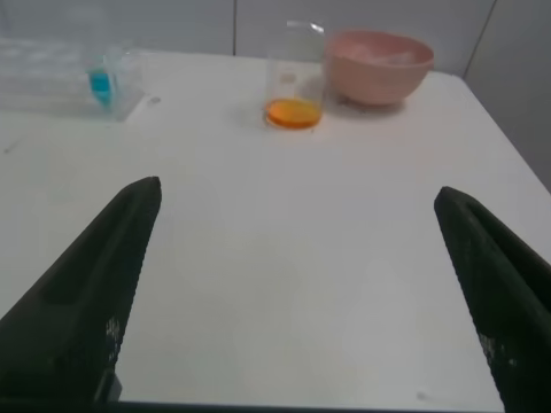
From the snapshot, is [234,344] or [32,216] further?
[32,216]

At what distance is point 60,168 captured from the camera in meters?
0.381

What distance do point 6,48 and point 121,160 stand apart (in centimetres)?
23.9

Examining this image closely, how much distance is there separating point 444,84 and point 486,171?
24.4 centimetres

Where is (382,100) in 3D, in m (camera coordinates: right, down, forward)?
(0.139, -0.137, 0.487)

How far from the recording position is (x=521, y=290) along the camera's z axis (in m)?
0.082

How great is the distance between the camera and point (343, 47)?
548 mm

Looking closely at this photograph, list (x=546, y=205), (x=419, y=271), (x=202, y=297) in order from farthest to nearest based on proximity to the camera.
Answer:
(x=546, y=205) → (x=419, y=271) → (x=202, y=297)

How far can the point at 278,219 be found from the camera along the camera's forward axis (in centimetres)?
34.2

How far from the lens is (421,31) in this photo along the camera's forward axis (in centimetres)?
60.6

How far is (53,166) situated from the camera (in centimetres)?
38.2

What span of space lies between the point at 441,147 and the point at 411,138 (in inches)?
1.43

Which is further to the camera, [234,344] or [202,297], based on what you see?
[202,297]

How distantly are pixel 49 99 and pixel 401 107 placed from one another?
18.43 inches

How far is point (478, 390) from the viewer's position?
235 mm

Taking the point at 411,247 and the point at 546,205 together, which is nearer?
the point at 411,247

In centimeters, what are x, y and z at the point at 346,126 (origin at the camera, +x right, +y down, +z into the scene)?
(9.0, -10.2, 48.0)

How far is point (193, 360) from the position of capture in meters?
0.238

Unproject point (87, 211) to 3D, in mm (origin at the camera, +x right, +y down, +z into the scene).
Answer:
(-172, 5, 335)

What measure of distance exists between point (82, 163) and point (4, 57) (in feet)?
0.658

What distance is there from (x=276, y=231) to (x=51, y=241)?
0.624ft

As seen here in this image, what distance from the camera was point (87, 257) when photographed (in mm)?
84

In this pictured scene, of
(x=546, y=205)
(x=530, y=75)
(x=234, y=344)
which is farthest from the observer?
(x=530, y=75)
